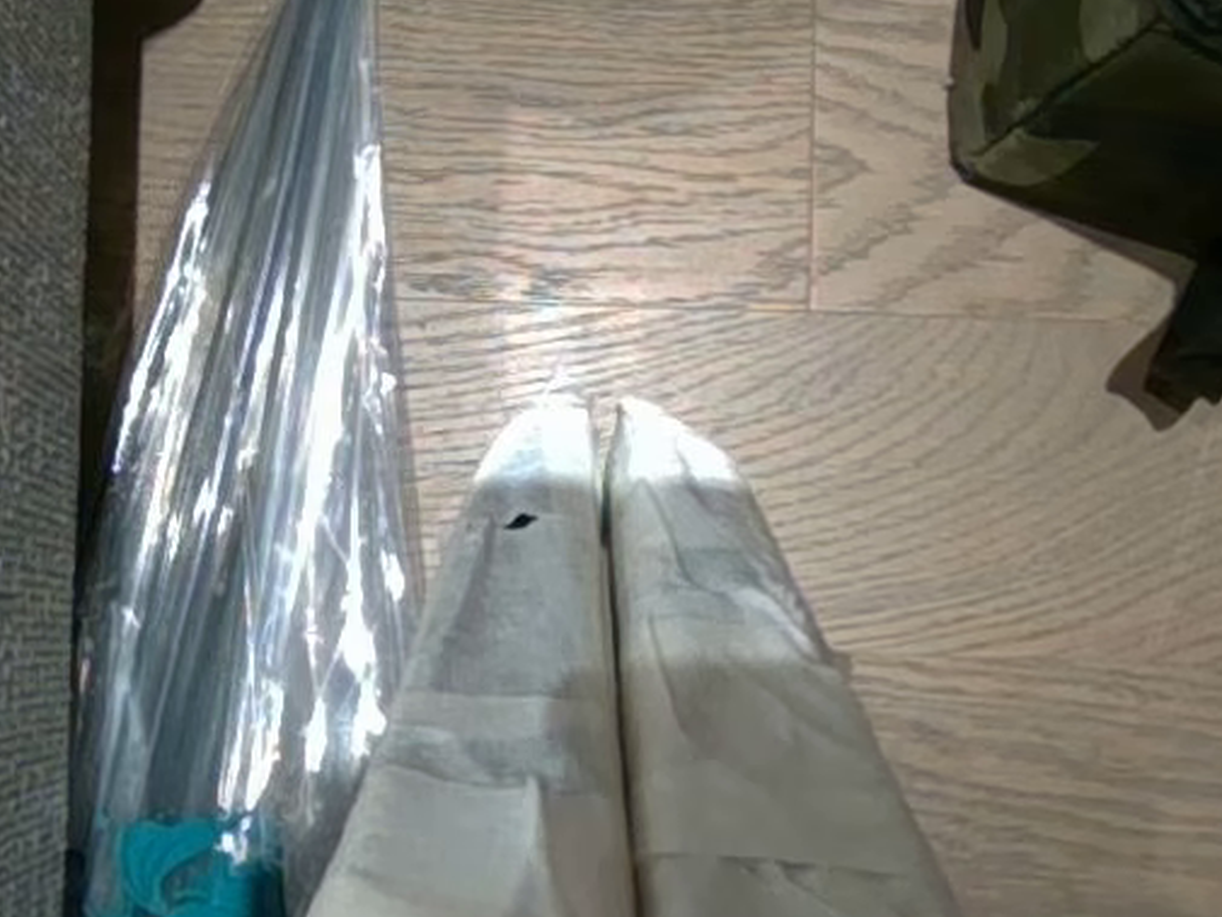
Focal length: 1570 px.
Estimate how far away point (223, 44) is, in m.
0.632
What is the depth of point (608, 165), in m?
0.623
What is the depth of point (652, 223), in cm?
62.0
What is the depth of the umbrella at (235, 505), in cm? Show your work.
Physical size ≈ 11.2 cm
Edge pixels: (107, 495), (407, 519)
Size in the image = √((407 − 107)² + (519 − 495)²) = 301 px
Distance = focal length × physical size / size in the image = 1570 × 11.2 / 301 = 58.4 cm
